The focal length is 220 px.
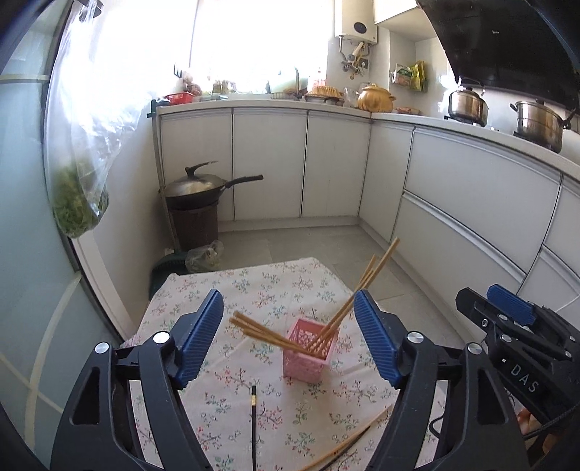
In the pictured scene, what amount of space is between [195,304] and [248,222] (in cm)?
88.5

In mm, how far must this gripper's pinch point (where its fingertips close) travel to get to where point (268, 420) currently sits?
302

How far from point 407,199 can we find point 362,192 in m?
0.443

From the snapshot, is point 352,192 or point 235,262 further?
point 352,192

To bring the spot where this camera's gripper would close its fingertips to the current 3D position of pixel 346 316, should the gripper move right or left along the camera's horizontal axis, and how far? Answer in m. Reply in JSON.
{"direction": "right", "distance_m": 0.134}

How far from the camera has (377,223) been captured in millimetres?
1250

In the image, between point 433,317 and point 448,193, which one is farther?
point 433,317

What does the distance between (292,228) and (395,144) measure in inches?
31.62

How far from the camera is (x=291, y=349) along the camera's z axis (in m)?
0.305

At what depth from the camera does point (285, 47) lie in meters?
1.290

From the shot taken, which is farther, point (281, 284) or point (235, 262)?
point (235, 262)

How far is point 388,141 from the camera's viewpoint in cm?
103.6

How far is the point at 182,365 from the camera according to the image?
0.071 meters

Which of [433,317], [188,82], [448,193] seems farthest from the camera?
[188,82]

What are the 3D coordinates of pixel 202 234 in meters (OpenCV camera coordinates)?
(-0.418, -0.008, 1.010)

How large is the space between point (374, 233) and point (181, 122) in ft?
4.221

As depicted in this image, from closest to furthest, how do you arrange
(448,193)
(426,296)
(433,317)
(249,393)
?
(249,393) → (448,193) → (433,317) → (426,296)

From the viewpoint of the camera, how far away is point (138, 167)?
74.6 cm

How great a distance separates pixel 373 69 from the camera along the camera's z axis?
1.362 m

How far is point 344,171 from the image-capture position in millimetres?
1288

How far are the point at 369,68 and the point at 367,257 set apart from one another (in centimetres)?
157.2

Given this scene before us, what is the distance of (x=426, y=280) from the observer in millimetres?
864

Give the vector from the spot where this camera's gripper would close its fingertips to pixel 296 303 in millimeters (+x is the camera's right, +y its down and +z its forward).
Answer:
(17, 122, 380)

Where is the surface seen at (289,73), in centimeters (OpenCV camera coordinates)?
(0.0, -112.0, 123.0)

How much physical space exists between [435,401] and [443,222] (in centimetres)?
69.9

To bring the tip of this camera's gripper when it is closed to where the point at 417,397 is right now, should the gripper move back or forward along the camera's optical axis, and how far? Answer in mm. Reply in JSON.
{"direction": "back", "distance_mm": 81}

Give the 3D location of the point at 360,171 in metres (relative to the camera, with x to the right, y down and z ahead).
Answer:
(0.441, -0.405, 1.305)
